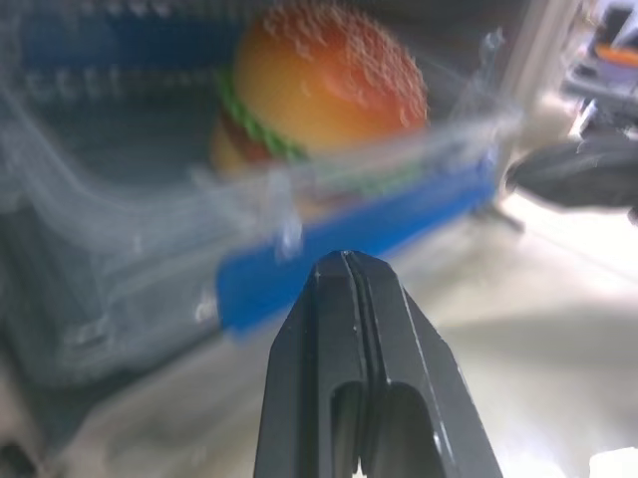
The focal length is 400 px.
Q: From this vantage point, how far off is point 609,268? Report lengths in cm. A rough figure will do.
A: 28 cm.
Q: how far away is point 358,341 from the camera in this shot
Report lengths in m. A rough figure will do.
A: 0.06 m.
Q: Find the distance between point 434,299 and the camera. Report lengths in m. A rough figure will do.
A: 0.23 m.
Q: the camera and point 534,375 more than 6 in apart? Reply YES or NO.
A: YES.
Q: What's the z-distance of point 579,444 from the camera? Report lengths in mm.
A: 167 mm.
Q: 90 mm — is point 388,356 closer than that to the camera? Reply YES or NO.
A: YES.
